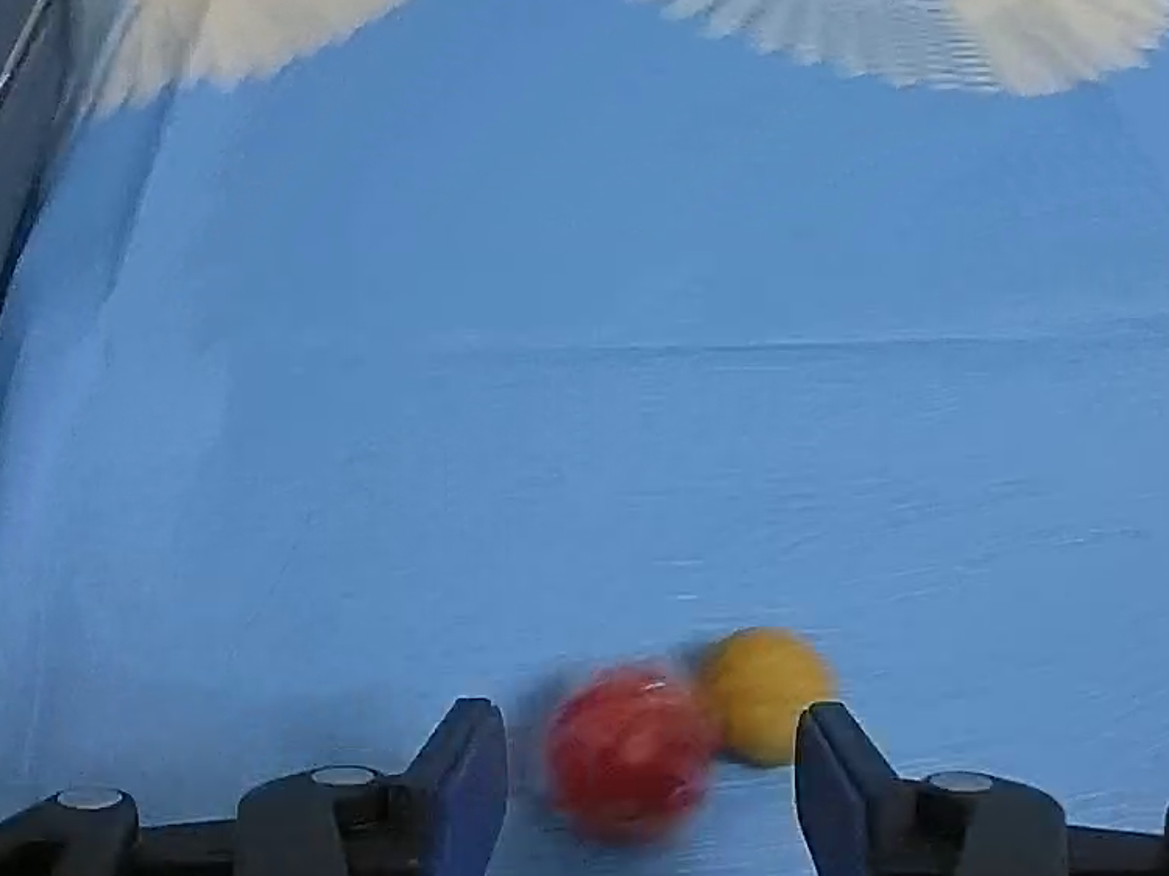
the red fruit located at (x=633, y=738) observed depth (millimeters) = 196
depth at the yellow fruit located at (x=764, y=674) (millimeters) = 212
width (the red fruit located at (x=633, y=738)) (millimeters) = 31
